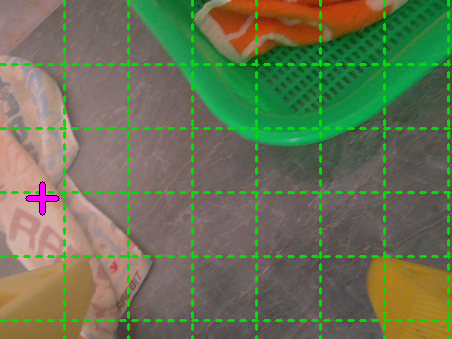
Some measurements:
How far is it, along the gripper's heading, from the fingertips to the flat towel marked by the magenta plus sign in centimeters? 18.5
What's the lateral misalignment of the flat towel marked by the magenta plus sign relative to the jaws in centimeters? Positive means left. +20.3
